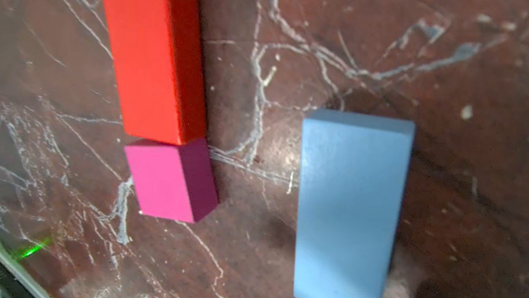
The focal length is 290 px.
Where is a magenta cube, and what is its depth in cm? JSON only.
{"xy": [168, 181], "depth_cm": 11.0}
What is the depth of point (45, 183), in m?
0.186
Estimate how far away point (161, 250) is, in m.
0.152
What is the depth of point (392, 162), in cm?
7.2
